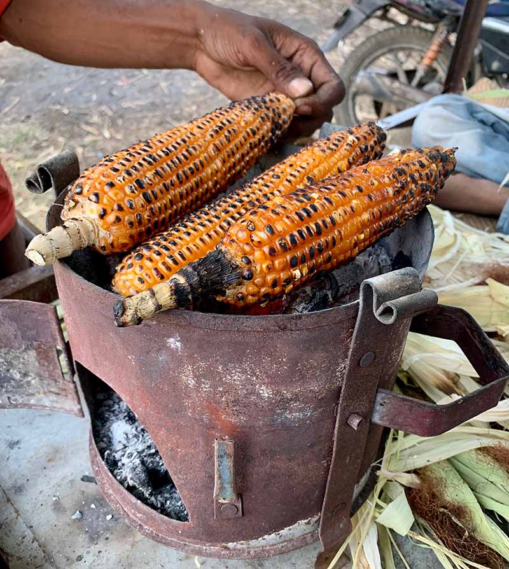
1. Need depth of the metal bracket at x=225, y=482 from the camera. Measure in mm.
529mm.
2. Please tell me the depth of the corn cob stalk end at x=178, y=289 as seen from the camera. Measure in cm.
46.1cm.
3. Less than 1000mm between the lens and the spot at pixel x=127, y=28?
Yes.
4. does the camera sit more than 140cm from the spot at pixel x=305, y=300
No.
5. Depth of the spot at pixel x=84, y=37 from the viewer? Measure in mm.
749mm.
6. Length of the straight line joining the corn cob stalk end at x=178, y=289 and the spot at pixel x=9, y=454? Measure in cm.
31.7cm.
